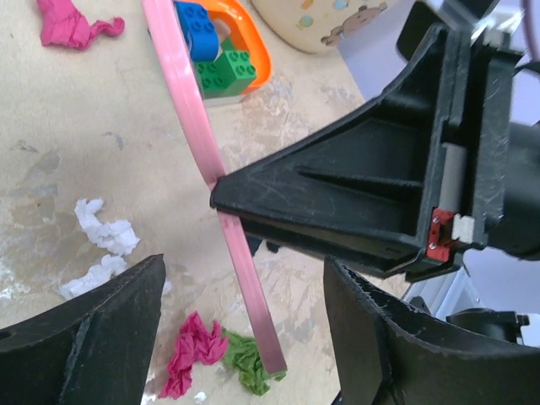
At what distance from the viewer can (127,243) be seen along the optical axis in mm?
286

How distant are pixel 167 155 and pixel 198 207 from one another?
5.8 cm

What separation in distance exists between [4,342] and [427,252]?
0.415ft

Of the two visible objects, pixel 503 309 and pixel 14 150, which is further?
pixel 503 309

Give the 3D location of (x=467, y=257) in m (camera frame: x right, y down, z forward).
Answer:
(0.369, 0.104, 0.682)

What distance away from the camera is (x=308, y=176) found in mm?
148

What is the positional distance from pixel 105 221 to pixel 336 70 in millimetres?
481

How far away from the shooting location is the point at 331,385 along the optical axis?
1.276 feet

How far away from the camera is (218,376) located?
0.308 meters

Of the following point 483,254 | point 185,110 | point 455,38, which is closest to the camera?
point 185,110

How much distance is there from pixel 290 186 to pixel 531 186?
0.305 feet

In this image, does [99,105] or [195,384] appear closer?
[195,384]

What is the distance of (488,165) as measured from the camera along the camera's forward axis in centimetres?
13.0

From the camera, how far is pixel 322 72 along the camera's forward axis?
0.593 metres

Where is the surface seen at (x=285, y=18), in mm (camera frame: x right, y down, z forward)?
(21, -255, 503)

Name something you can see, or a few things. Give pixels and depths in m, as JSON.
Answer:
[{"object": "magenta wad", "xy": [190, 349], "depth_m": 0.271}]

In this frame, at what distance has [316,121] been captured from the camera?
0.535 metres

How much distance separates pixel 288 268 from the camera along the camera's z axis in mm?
403
